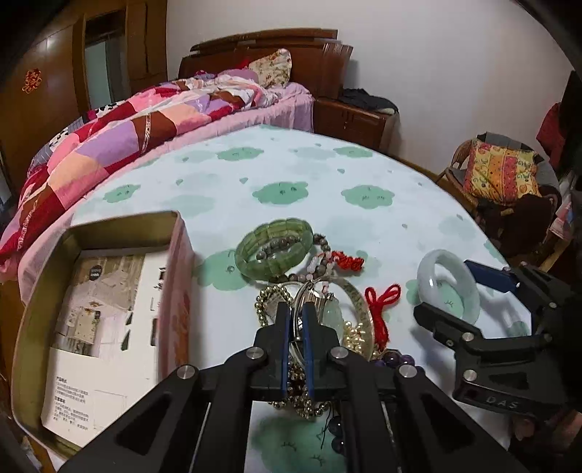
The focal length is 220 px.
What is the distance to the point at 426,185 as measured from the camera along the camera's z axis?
0.282 metres

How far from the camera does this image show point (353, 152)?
1.080ft

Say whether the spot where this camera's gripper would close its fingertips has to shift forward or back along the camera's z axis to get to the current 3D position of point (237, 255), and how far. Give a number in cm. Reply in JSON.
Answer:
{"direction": "forward", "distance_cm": 4.1}

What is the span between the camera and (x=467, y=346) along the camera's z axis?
8.5cm

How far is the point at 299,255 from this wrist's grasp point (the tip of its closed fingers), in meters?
0.052

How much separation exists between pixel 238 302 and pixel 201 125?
3.183 feet

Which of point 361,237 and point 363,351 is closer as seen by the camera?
point 363,351

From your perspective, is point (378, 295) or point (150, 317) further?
point (378, 295)

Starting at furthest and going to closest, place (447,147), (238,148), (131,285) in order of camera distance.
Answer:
(447,147)
(238,148)
(131,285)

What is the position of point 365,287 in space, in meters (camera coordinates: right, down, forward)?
(0.059, 0.030, 0.176)

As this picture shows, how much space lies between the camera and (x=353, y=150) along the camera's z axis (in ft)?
1.105

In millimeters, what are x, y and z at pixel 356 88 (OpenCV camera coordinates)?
(497, -1288, 1380)

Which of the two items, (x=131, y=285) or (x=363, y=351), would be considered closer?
(x=363, y=351)

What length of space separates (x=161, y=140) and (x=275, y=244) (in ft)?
2.764

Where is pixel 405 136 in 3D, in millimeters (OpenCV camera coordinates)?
(884, -906, 1443)

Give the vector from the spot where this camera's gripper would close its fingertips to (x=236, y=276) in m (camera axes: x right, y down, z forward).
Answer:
(-0.046, -0.014, 0.047)

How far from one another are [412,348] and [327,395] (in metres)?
0.111

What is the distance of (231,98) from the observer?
0.972m

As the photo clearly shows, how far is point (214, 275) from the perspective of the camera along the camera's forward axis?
176 mm

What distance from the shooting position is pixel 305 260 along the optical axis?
18.8 cm

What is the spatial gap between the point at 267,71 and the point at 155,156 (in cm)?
116.3

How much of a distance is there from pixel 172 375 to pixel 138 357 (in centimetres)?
9.4

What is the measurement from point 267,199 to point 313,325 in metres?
0.177

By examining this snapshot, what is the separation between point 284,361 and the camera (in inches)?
2.97

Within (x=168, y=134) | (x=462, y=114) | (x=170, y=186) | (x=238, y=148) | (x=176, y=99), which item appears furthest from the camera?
(x=462, y=114)

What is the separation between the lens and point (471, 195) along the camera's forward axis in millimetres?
716

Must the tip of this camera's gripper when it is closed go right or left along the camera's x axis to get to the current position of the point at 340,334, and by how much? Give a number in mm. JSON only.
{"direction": "right", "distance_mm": 31}
